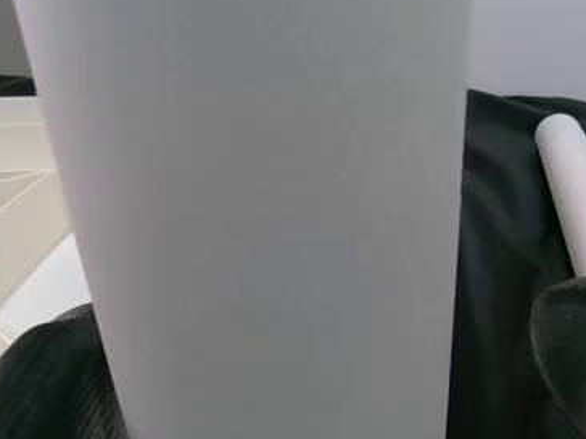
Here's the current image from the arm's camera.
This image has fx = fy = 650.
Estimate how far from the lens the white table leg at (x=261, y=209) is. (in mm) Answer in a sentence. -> Along the camera's viewing axis, the white table leg at (x=261, y=209) is 55 millimetres out.
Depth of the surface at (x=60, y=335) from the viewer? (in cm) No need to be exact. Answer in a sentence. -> The surface at (x=60, y=335) is at a depth of 7 centimetres.
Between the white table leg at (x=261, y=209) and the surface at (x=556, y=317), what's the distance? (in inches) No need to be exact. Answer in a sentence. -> The distance from the white table leg at (x=261, y=209) to the surface at (x=556, y=317) is 2 inches.
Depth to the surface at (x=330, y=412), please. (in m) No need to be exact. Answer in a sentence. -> The distance between the lens and the surface at (x=330, y=412) is 0.06 metres.
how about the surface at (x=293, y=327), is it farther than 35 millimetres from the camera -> yes
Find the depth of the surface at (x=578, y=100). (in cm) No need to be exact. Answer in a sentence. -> Relative to the camera, the surface at (x=578, y=100) sits at a depth of 54 centimetres.
